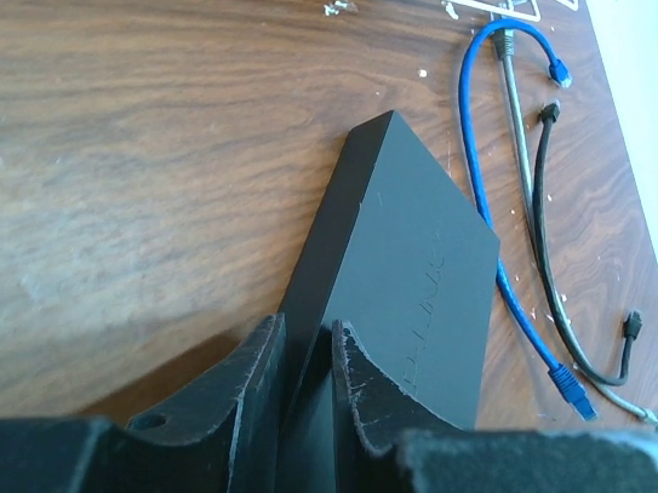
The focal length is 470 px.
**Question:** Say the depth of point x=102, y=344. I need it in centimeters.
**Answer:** 12.5 cm

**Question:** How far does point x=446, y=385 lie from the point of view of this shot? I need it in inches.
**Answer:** 7.4 in

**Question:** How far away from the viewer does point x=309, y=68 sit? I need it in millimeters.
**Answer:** 204 mm

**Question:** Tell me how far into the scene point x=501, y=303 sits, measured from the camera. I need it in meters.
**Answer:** 0.293 m

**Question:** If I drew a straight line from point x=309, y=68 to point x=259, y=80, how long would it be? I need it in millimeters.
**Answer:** 31 mm

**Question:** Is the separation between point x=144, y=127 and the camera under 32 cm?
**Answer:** yes

